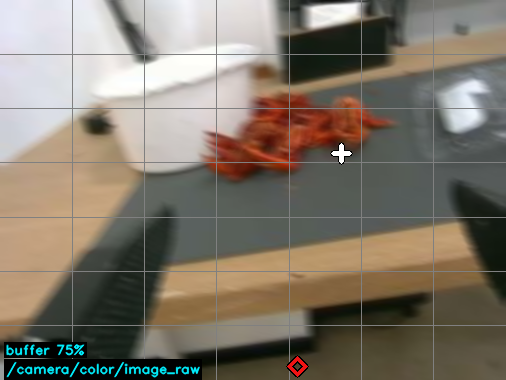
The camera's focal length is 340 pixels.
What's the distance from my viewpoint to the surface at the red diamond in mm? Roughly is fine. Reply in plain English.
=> About 1149 mm from the camera.
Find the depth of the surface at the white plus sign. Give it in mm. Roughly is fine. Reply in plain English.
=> Depth: 397 mm.
